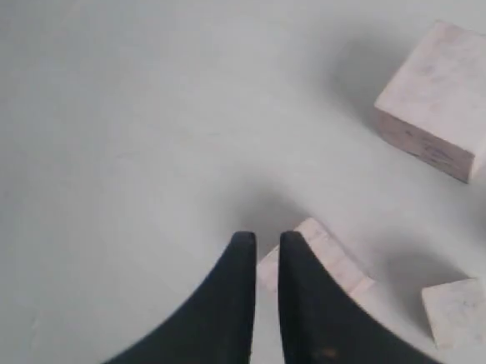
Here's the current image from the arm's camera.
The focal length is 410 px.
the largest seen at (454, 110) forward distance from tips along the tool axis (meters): 0.171
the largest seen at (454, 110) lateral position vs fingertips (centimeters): 13.2 right
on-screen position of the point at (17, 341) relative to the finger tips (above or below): below
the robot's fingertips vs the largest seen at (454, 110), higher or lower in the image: lower
